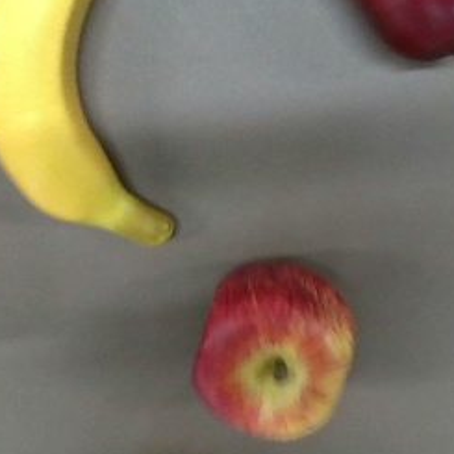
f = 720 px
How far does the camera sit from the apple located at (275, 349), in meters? 0.284
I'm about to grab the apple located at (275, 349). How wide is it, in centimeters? 6.1
